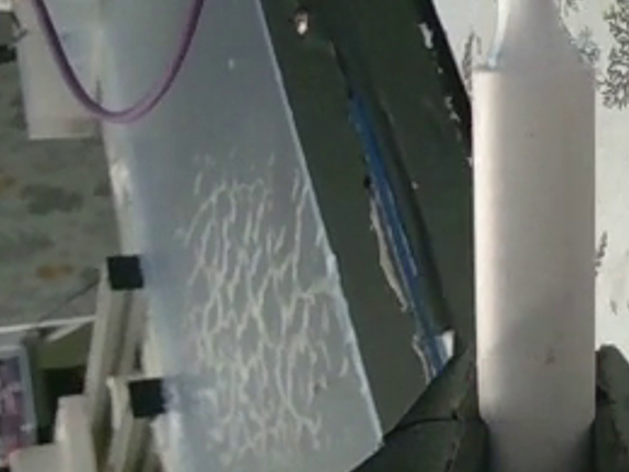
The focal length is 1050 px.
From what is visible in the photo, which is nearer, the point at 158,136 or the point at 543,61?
the point at 543,61

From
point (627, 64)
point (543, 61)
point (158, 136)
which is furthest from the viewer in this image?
point (158, 136)

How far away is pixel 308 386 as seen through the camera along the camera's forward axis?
0.477 meters

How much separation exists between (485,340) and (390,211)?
26.5 centimetres

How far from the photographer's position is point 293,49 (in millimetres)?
461

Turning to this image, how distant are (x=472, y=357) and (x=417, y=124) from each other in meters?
0.232

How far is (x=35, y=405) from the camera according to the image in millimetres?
2229

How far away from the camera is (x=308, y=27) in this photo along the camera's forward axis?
43.8cm

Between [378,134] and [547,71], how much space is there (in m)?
0.283

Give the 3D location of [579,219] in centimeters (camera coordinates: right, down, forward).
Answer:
(2.7, -0.2, 10.4)

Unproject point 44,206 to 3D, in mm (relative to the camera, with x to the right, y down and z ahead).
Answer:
(-565, -64, 2457)

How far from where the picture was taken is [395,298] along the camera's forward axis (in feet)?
1.227

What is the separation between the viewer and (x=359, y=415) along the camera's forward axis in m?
0.415

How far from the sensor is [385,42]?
373 mm

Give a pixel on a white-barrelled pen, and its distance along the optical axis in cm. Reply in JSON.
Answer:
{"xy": [531, 197], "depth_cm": 10.3}

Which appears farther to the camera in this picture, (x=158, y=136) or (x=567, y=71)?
(x=158, y=136)

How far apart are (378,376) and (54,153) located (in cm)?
222.8

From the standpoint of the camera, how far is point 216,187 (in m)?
0.614
